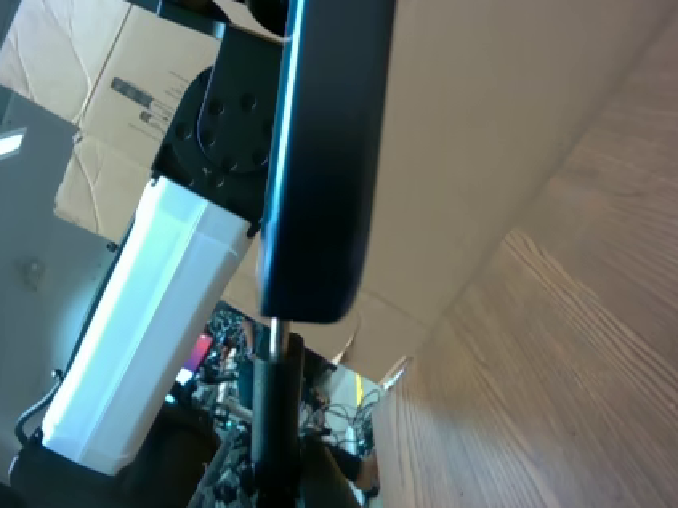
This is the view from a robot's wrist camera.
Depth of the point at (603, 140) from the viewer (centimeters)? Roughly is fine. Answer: 77 cm
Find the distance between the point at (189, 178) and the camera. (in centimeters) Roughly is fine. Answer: 23 cm
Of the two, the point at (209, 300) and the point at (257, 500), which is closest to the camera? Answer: the point at (257, 500)
